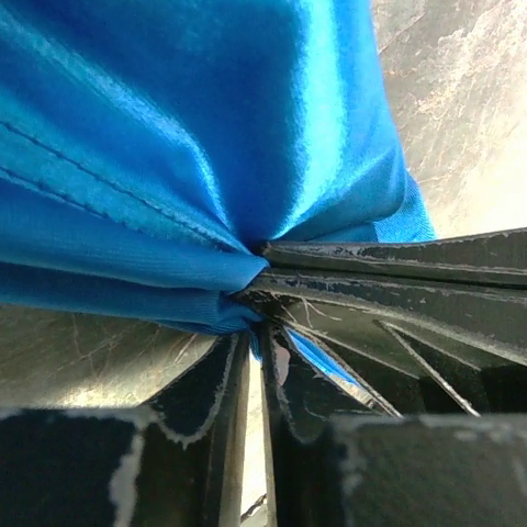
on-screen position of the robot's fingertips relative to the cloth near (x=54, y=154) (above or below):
Below.
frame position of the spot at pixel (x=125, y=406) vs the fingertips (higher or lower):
Lower.
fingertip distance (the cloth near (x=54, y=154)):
9.1 cm.
